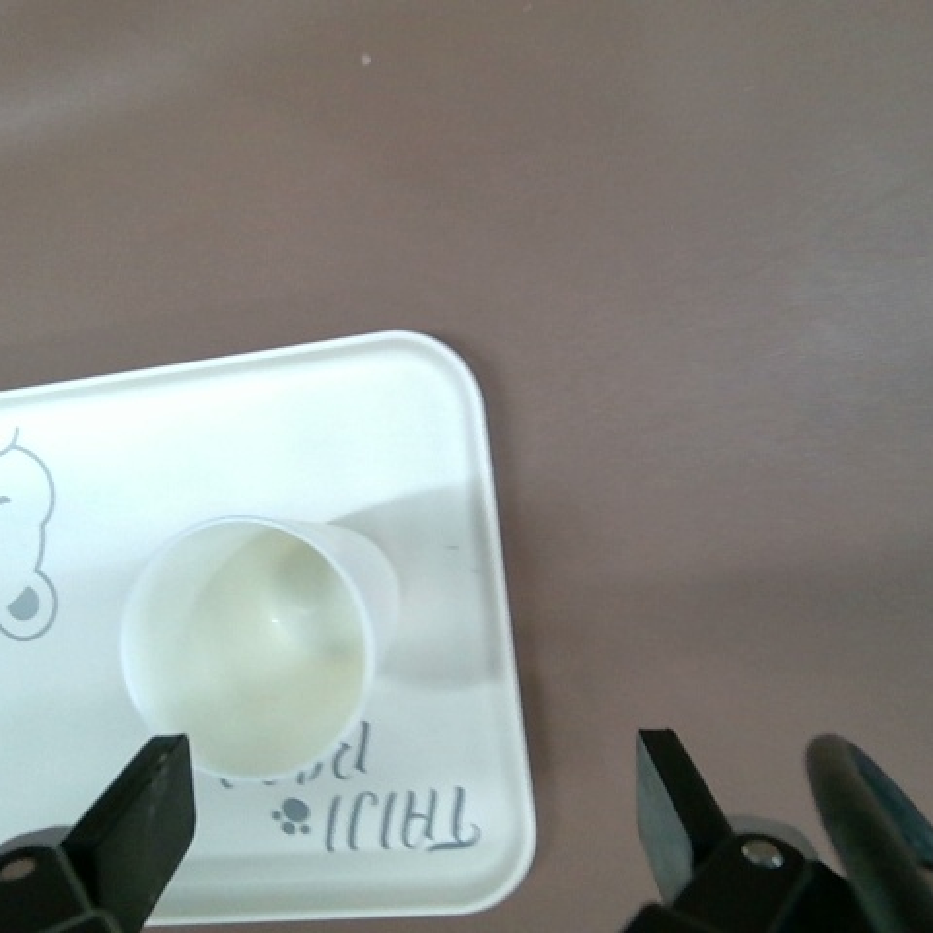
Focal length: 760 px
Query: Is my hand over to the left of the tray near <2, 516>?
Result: No
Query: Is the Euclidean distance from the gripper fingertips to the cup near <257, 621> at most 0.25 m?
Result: Yes
